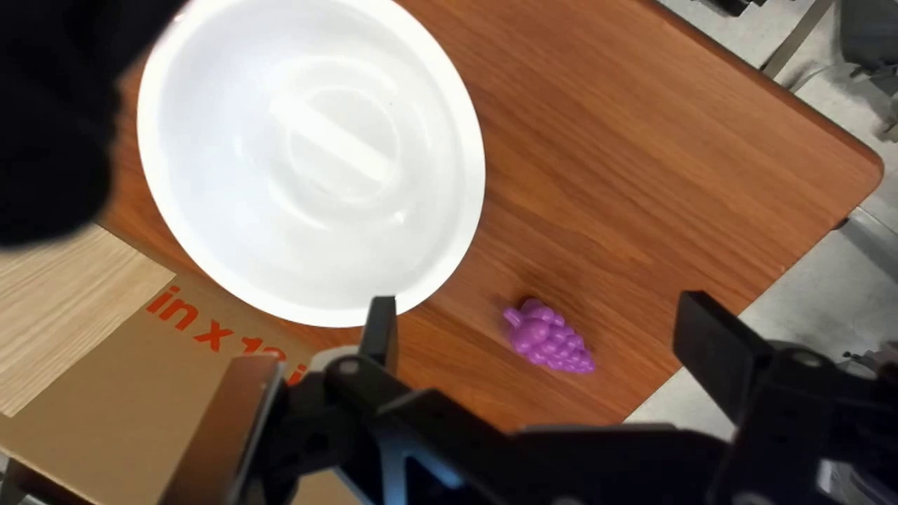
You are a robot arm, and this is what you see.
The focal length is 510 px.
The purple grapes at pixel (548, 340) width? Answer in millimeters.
39 mm
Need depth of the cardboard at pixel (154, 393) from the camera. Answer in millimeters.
366 mm
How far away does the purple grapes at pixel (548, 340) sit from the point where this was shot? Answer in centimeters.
37 cm
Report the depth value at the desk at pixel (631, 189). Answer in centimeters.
34 cm
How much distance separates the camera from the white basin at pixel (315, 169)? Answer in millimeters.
369 mm
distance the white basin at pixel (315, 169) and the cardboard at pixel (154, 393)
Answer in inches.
8 in
